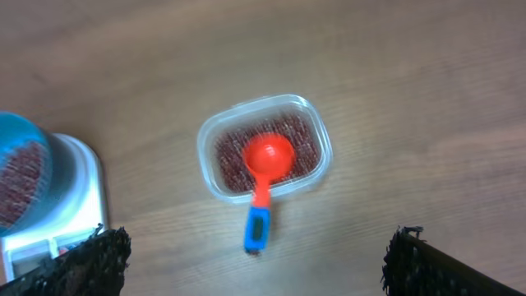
What is the remaining forward travel for the fingers to reach the white scale at column 64, row 228, in centimetres? 23.0cm.
What is the remaining forward travel for the fingers to reach the red scoop at column 269, row 155, in centimetres? 24.5cm.
What direction, left or right, puts the gripper in line with the white scale at column 64, row 228? Left.
